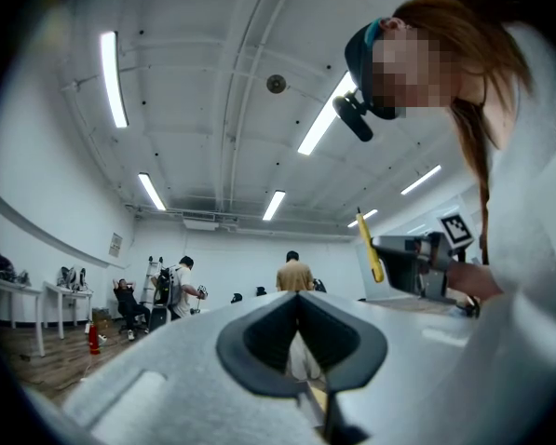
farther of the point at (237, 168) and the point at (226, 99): the point at (237, 168)
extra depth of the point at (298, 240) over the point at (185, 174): 194 centimeters
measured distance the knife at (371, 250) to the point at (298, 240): 438 centimeters
